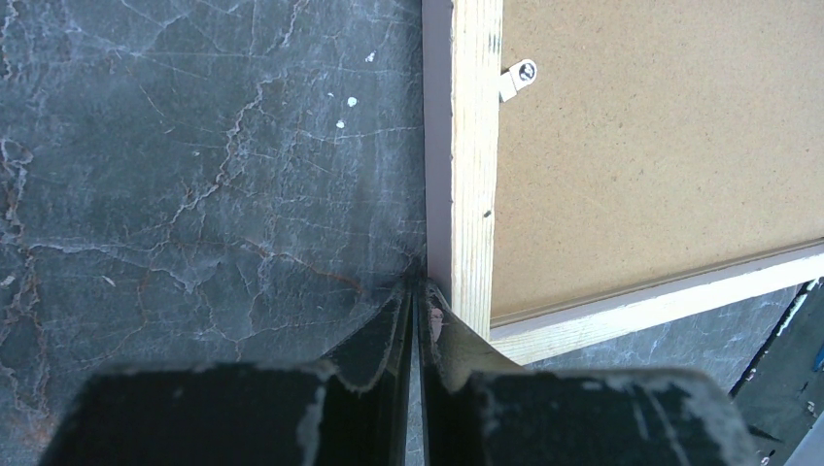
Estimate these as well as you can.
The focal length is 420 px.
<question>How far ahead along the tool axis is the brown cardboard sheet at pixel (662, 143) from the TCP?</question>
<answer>5.2 cm</answer>
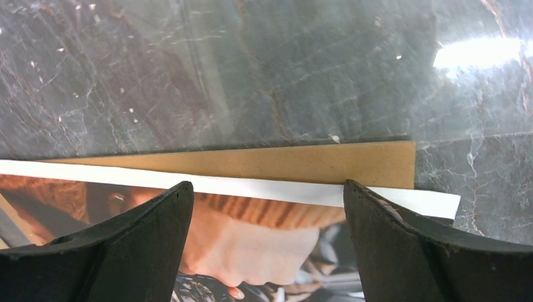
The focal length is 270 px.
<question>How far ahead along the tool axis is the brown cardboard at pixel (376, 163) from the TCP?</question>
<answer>0.6 cm</answer>
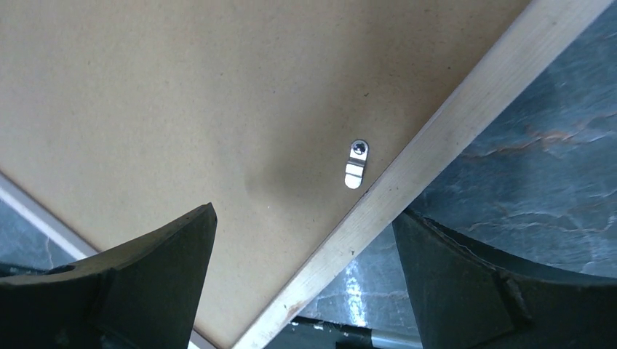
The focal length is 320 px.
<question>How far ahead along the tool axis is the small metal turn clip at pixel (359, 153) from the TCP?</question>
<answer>1.8 cm</answer>
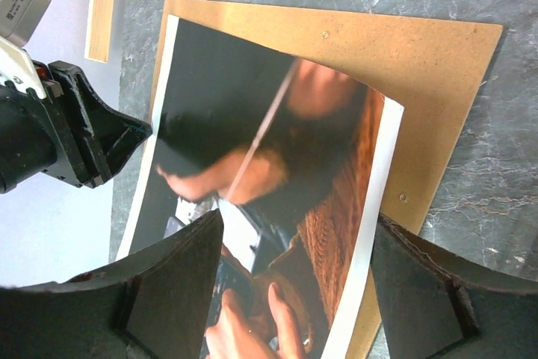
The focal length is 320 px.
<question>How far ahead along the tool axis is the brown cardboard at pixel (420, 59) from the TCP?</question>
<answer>7.3 cm</answer>
